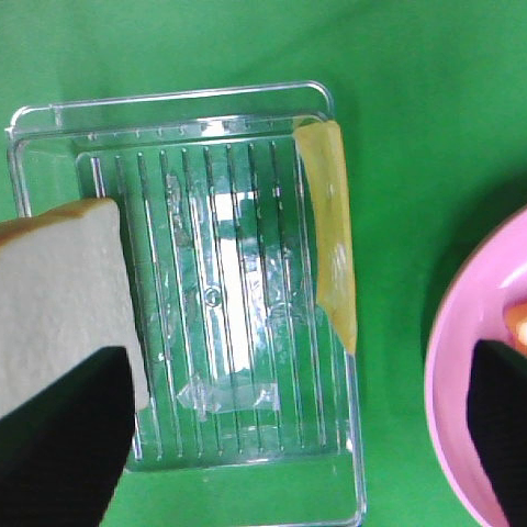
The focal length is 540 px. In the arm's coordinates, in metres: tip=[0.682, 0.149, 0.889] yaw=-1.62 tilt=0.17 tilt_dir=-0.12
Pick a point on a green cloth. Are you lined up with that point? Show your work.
Green cloth: at (475, 104)
Going straight down, the gripper lands at: (290, 243)
Error right in the image ≈ 0.089 m
Error up in the image ≈ 0.069 m
Image right, in the arm's axes = (cos(yaw), sin(yaw)) = (cos(-1.62), sin(-1.62)) = (-0.049, -0.999)
Image up, in the arm's axes = (-sin(yaw), cos(yaw)) = (0.999, -0.049)
Move = error right * image right + error up * image up = 0.089 * (-0.049, -0.999) + 0.069 * (0.999, -0.049) = (0.065, -0.092) m
Target = tip + move = (0.682, 0.149) + (0.065, -0.092) = (0.747, 0.057) m
Distance to move = sqrt(0.065^2 + (-0.092)^2) = 0.113 m
Lined up (within 0.02 m)? 0.113 >= 0.02, so no
